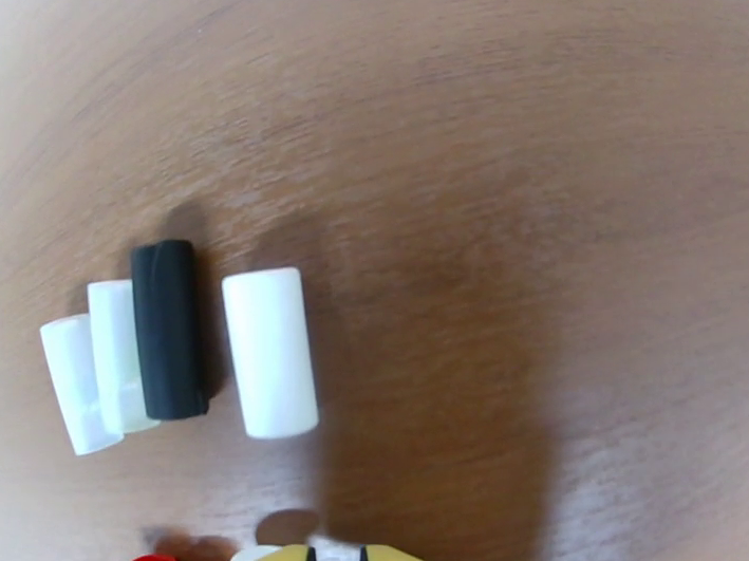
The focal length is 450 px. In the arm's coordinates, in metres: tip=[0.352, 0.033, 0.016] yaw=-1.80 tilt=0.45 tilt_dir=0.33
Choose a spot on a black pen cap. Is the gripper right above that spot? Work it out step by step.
Black pen cap: pixel (169, 344)
Going straight down, the gripper lands at: (365, 538)
Gap right in the picture ≈ -0.041 m
Gap up in the picture ≈ 0.046 m
Picture right, in the arm's axes = (cos(yaw), sin(yaw)) = (cos(-1.80), sin(-1.80)) = (-0.227, -0.974)
Picture up, in the arm's axes = (-sin(yaw), cos(yaw)) = (0.974, -0.227)
Move = gap right * picture right + gap up * picture up = -0.041 * (-0.227, -0.974) + 0.046 * (0.974, -0.227) = (0.054, 0.029) m
Goal = tip + move = (0.352, 0.033) + (0.054, 0.029) = (0.406, 0.062) m
Distance to move = sqrt(0.054^2 + 0.029^2) = 0.061 m
Lined up (within 0.02 m)? 0.061 >= 0.02, so no
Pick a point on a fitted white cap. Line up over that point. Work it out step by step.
Fitted white cap: pixel (111, 297)
Going straight down, the gripper lands at: (365, 538)
Gap right in the picture ≈ -0.056 m
Gap up in the picture ≈ 0.057 m
Picture right, in the arm's axes = (cos(yaw), sin(yaw)) = (cos(-1.80), sin(-1.80)) = (-0.227, -0.974)
Picture up, in the arm's axes = (-sin(yaw), cos(yaw)) = (0.974, -0.227)
Move = gap right * picture right + gap up * picture up = -0.056 * (-0.227, -0.974) + 0.057 * (0.974, -0.227) = (0.068, 0.042) m
Goal = tip + move = (0.352, 0.033) + (0.068, 0.042) = (0.420, 0.075) m
Distance to move = sqrt(0.068^2 + 0.042^2) = 0.080 m
Lined up to begin with (within 0.02 m)? 0.080 >= 0.02, so no
